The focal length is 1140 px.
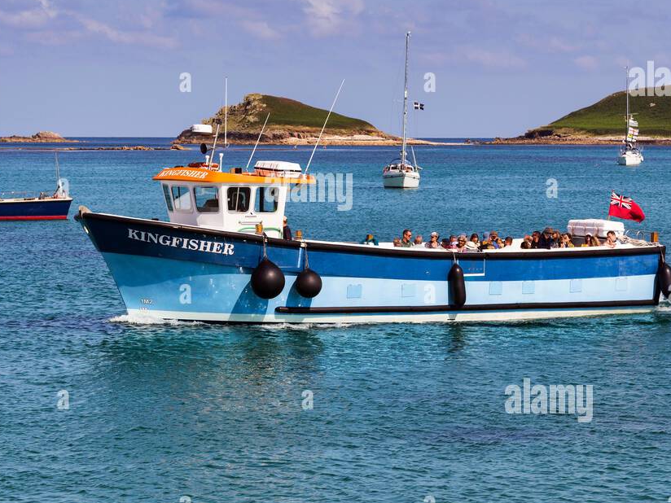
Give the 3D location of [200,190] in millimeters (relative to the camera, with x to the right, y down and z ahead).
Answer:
(-4431, -2020, 37246)

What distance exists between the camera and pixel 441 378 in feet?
102

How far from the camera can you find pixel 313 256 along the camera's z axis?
3547 cm

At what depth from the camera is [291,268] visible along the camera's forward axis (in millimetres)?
35372

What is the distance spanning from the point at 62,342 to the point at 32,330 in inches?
122

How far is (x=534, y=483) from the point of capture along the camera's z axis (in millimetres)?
22310

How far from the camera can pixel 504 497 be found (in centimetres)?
2147

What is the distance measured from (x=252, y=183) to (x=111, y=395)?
409 inches

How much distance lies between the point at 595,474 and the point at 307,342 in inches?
543

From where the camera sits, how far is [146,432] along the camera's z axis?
84.8 ft

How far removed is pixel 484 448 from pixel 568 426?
2984mm

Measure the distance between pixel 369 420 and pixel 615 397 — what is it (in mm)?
6923

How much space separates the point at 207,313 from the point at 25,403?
333 inches

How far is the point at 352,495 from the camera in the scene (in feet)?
70.6

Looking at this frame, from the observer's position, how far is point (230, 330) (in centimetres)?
3581

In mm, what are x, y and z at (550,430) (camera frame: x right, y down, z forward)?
(4909, 4109, 26249)

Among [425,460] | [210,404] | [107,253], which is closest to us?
[425,460]

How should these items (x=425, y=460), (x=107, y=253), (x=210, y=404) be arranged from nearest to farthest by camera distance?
(x=425, y=460), (x=210, y=404), (x=107, y=253)

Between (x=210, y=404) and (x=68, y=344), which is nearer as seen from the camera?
(x=210, y=404)

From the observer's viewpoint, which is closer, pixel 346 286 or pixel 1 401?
pixel 1 401

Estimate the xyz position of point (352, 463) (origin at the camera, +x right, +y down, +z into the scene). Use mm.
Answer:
(341, 4372, 23552)

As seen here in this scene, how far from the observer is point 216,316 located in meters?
35.8

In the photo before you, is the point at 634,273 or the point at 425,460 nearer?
the point at 425,460
